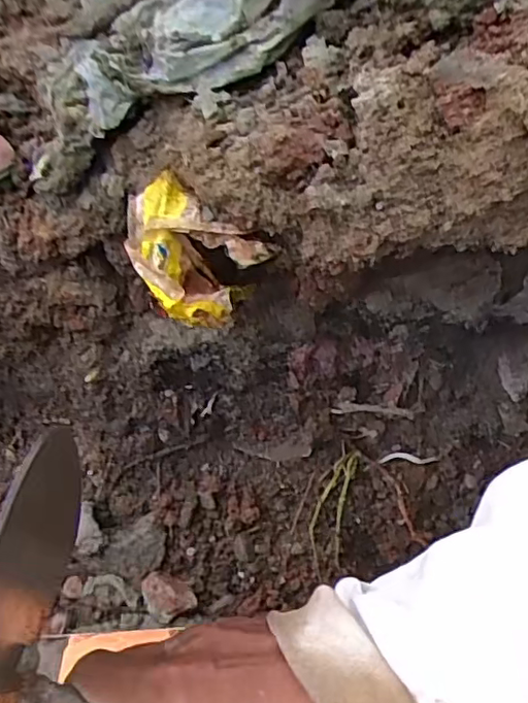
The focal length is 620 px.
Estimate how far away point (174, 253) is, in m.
0.274
